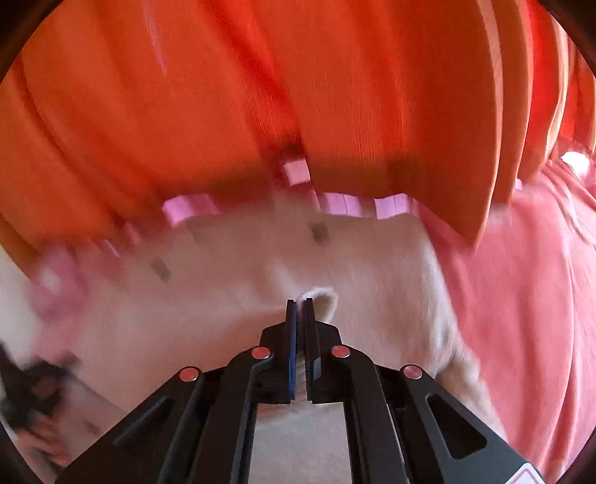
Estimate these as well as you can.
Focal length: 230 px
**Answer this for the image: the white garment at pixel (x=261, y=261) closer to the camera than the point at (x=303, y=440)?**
no

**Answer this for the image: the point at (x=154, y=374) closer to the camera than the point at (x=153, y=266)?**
yes

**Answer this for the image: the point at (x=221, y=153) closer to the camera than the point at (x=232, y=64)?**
no

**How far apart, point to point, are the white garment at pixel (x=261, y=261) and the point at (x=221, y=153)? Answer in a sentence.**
Going straight from the white garment at pixel (x=261, y=261) to the point at (x=221, y=153) covers 16.6 centimeters.

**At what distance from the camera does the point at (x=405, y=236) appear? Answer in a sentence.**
The point at (x=405, y=236) sits 26.4 centimeters from the camera.

